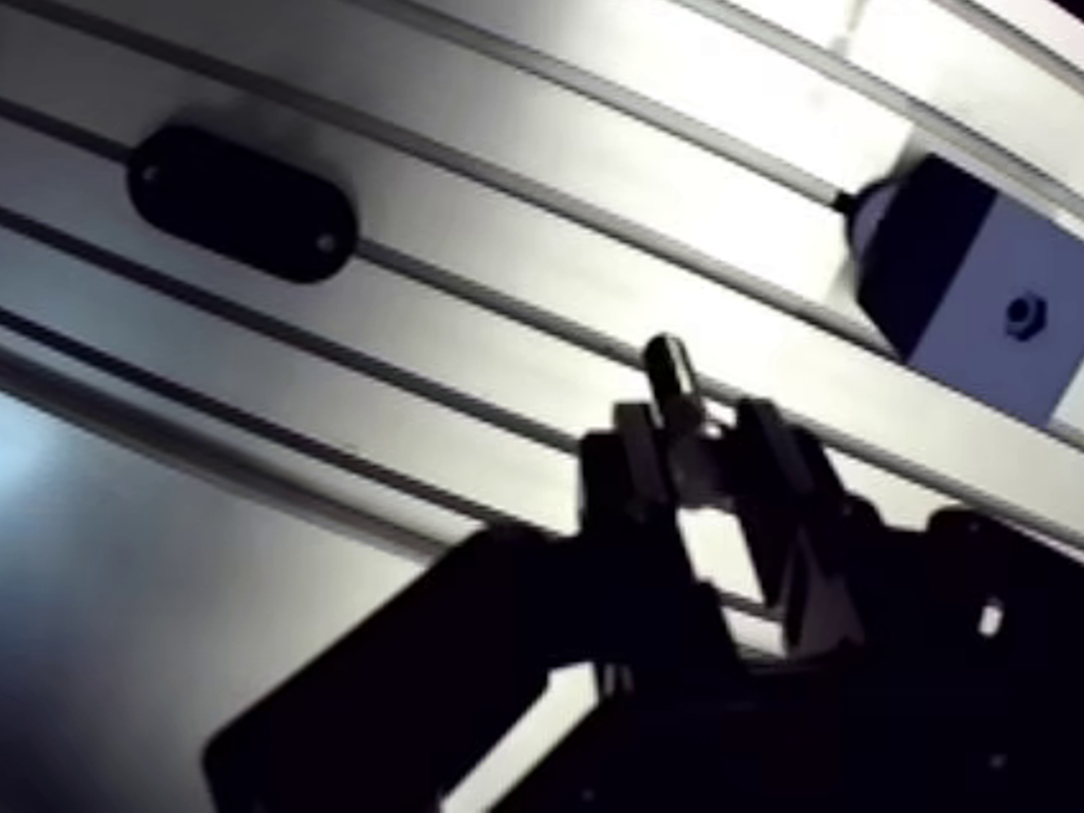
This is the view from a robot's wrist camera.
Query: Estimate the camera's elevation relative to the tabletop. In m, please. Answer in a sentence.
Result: The camera is at 0.397 m.
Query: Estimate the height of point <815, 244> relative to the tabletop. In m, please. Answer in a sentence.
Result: It's 0.000 m up.
